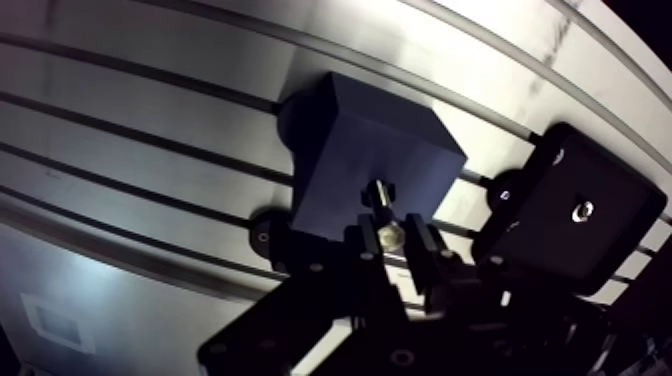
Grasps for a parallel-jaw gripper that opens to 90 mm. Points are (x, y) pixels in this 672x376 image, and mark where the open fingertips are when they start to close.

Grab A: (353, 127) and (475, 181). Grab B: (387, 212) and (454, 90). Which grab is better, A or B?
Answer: B

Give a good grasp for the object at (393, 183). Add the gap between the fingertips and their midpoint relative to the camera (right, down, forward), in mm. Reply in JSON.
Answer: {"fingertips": [[333, 65], [369, 199]], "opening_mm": 88, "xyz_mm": [18, -31, 217]}

